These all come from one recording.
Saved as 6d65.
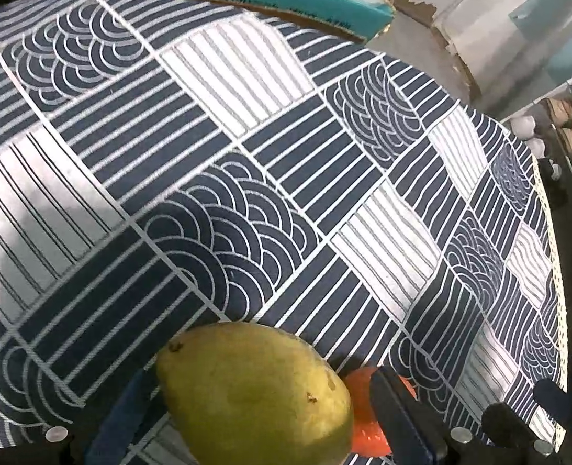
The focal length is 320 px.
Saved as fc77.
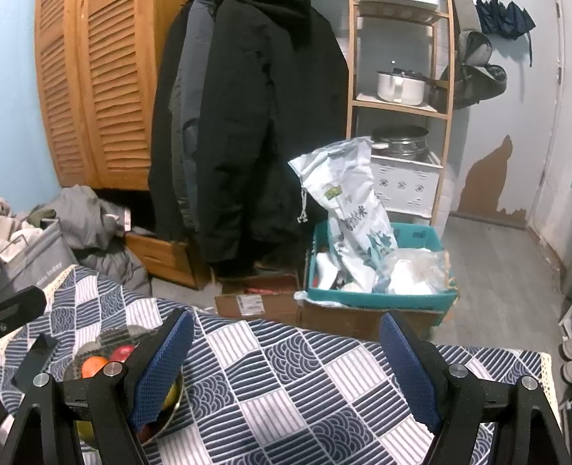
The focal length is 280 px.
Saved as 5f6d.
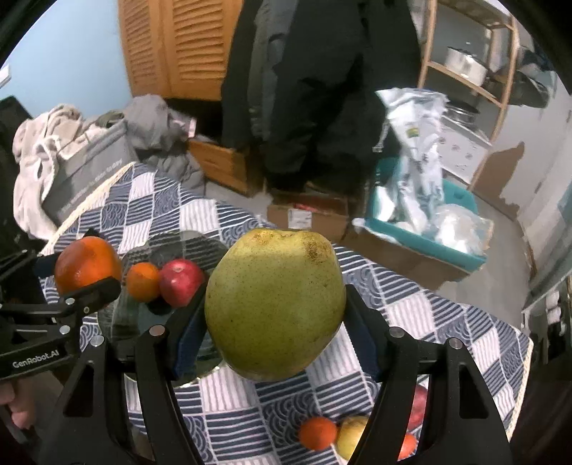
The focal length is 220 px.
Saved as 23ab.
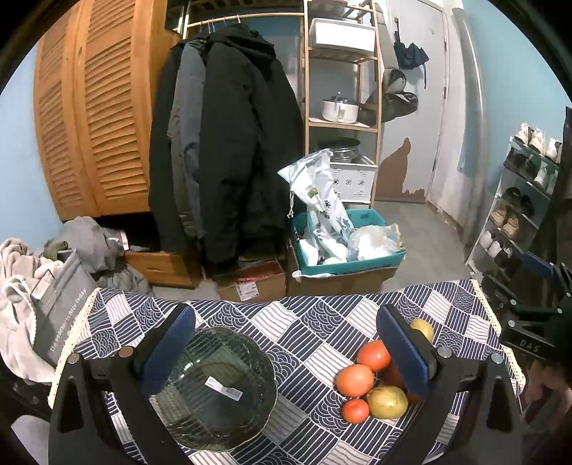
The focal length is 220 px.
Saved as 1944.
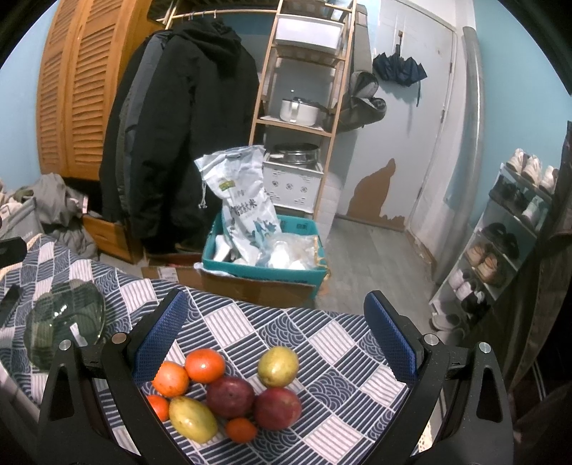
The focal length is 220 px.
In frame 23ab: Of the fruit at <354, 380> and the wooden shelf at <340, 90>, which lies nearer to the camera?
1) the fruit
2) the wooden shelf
1)
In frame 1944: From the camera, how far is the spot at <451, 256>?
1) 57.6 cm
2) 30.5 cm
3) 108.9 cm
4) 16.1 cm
3)
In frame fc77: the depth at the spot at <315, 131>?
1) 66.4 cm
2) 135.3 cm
1)
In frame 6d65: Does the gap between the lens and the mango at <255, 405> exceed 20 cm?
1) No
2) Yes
1)
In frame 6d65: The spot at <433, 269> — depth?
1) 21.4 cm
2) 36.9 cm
1)
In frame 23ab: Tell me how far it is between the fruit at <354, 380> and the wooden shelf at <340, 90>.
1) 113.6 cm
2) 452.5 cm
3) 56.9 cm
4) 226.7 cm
1)
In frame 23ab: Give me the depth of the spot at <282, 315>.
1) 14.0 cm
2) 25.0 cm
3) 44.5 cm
3)
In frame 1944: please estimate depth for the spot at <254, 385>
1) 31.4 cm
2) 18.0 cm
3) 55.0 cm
1)
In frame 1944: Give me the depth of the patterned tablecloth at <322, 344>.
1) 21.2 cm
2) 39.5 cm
2)
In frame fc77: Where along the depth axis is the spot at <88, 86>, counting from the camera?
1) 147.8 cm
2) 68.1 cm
2)
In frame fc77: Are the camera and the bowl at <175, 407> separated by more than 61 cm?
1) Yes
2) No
2)
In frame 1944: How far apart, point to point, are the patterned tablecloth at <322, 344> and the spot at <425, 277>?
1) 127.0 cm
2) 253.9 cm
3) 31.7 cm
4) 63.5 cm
1)
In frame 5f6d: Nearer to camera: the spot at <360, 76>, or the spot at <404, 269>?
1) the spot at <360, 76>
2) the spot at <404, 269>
1)
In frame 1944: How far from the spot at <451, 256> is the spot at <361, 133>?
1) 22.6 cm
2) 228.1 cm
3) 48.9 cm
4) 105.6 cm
4)
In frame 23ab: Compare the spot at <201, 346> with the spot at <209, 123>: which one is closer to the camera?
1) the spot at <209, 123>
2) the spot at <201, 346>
2)
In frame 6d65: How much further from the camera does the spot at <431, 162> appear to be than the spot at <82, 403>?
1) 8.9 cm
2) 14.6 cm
2)
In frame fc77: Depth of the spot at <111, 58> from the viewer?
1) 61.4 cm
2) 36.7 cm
1)
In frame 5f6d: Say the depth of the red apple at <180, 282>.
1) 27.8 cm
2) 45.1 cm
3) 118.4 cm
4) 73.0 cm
1)
